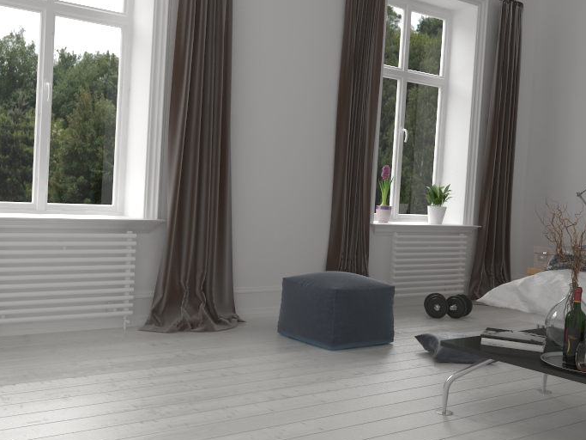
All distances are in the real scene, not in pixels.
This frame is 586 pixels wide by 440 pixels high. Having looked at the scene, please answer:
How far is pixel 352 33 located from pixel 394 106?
1.11m

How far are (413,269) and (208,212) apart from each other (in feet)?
7.28

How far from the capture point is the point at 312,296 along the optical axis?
4.49 m

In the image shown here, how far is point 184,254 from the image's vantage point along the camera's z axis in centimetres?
484

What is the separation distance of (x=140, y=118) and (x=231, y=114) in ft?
2.05

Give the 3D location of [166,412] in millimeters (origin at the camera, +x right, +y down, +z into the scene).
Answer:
(-514, 781, 3096)

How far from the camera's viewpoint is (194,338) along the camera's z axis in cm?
455

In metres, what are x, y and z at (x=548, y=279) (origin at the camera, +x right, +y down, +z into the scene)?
(1.51, 0.35, 4.51)

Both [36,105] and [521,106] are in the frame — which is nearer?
[36,105]

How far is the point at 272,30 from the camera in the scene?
5.32 meters

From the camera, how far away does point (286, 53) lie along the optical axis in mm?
5411

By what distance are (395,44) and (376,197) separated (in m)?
1.33

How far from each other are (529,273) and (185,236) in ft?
10.2

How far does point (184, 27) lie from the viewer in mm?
4786

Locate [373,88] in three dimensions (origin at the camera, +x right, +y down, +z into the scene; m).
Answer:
(0.62, -1.01, 5.84)

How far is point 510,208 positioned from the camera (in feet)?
22.9

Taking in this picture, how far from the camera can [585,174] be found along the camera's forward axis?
679 centimetres

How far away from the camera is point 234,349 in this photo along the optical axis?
4.32m

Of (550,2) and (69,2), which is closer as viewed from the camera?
(69,2)

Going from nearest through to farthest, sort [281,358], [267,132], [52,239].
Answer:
1. [281,358]
2. [52,239]
3. [267,132]

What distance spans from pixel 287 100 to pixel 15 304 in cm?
235

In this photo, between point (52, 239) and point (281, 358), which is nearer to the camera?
point (281, 358)

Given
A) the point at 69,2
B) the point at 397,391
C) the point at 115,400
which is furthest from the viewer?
the point at 69,2
